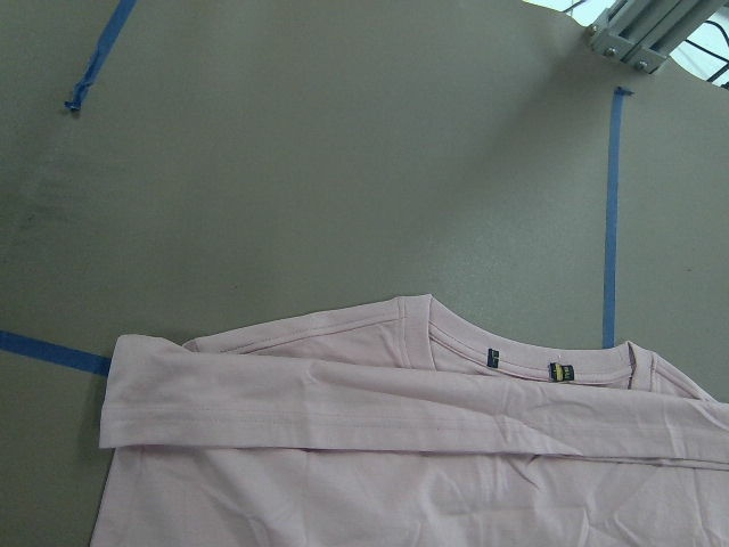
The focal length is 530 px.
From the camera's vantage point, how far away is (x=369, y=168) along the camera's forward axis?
1.263 feet

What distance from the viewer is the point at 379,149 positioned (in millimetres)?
393

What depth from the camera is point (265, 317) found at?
0.33 m

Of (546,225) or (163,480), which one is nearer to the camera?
(163,480)

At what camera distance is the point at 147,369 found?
0.969ft

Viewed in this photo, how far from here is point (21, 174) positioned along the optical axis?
0.32 metres

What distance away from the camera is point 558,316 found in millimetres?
384

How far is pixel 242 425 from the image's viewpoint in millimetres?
300

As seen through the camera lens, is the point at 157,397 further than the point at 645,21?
No

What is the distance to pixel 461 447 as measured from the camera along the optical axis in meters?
0.33

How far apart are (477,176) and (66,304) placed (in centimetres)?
29.3

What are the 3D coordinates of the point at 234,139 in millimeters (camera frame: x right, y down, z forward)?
(-90, -94, 364)

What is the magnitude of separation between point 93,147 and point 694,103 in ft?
1.69

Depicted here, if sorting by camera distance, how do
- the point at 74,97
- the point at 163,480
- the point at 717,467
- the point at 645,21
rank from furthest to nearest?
the point at 645,21 > the point at 717,467 > the point at 74,97 > the point at 163,480

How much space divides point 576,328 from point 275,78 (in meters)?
0.29

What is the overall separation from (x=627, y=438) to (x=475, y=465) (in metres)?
0.12

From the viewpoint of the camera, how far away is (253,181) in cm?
35.8

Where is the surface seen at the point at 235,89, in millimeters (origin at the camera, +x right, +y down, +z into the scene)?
(-93, -133, 378)

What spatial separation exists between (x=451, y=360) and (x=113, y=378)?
204 millimetres

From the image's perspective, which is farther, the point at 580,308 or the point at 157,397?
the point at 580,308

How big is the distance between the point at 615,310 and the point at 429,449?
0.604ft

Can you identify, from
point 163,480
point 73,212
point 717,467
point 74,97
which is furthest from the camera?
point 717,467

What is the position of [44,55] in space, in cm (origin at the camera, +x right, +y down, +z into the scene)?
(-21.2, -14.7, 34.9)
